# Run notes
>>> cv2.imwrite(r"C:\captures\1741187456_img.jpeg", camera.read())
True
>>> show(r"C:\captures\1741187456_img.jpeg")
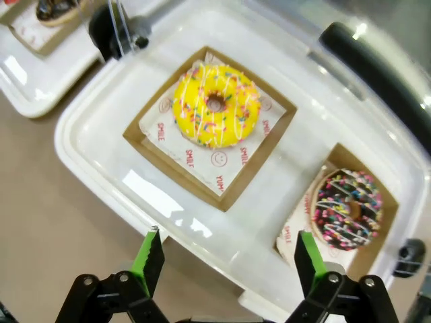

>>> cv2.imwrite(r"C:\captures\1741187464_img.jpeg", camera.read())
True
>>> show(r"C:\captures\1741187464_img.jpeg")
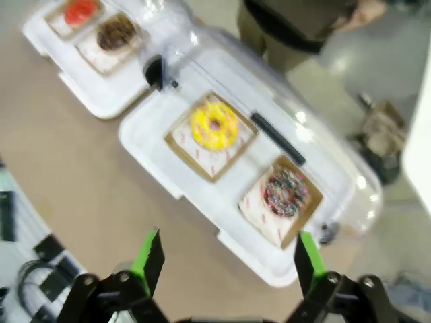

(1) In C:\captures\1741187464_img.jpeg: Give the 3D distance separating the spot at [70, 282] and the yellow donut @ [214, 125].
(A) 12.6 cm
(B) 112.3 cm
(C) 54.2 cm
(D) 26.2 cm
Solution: C
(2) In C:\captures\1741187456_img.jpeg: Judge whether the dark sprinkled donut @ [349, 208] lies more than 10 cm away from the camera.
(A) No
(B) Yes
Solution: B
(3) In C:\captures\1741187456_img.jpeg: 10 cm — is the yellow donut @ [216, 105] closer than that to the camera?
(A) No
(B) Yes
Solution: A
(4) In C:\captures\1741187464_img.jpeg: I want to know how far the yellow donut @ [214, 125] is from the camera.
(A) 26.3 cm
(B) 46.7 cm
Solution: B
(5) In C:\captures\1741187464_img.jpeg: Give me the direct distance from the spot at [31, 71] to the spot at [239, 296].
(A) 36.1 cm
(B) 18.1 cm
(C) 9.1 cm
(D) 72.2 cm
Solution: D
